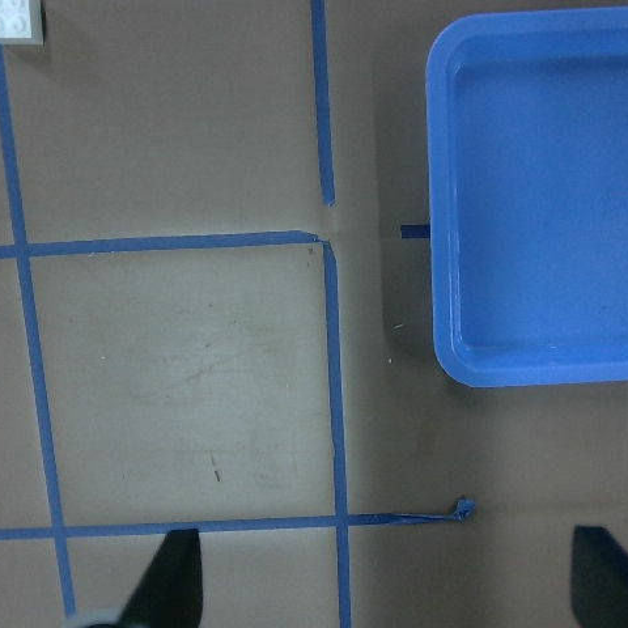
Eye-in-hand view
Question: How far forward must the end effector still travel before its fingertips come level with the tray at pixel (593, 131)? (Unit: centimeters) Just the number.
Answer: 32

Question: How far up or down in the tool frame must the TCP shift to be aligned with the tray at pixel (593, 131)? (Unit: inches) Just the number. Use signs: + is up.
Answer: 6

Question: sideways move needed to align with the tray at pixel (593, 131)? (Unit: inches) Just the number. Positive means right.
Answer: 7

